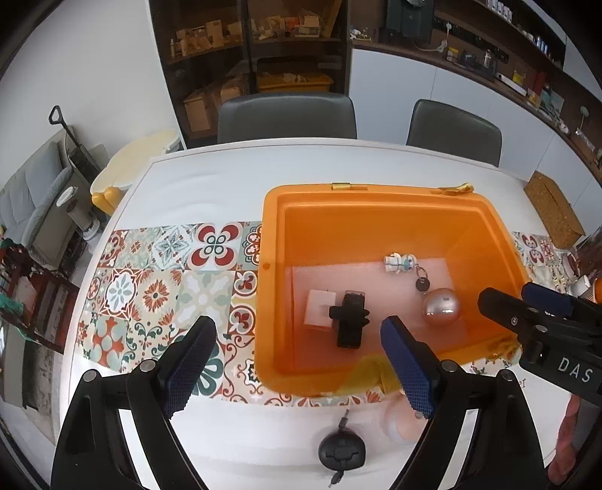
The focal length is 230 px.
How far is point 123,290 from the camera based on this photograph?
0.332 m

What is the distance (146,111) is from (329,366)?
1.736 meters

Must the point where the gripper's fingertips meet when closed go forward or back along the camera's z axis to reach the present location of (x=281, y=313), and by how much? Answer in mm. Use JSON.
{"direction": "forward", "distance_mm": 44}

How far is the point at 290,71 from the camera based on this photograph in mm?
1005

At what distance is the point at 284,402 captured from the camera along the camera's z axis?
246 millimetres

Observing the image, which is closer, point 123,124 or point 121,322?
point 121,322

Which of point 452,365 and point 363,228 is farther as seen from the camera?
point 363,228

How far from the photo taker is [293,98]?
0.512 m

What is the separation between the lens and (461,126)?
1.648ft

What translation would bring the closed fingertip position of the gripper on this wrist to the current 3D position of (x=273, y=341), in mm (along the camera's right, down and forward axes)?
(-17, 24, 23)

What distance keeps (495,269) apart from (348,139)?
0.489 metres

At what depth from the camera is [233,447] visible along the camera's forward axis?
0.687ft

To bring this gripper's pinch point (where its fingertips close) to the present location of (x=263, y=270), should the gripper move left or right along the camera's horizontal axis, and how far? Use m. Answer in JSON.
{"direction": "left", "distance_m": 0.028}

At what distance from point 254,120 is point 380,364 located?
62.4 centimetres

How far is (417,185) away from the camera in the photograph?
18.02 inches

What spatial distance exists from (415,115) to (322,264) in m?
0.549

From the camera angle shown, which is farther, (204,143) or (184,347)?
(204,143)

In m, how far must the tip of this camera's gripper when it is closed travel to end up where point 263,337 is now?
0.040

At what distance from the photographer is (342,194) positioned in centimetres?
23.2

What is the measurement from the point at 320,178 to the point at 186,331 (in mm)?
384

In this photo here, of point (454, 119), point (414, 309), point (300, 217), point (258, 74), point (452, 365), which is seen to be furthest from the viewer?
point (258, 74)

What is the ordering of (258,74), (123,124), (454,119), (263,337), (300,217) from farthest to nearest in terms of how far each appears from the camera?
(123,124)
(258,74)
(454,119)
(300,217)
(263,337)

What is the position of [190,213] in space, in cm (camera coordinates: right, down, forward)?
(-21.5, -8.5, 42.3)

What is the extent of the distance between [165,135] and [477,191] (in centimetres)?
165.5

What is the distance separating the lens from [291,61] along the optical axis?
997 millimetres

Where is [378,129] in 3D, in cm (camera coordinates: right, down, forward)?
(37.6, -59.5, 92.6)

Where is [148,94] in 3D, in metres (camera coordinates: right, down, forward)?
(-0.960, -1.039, 0.974)
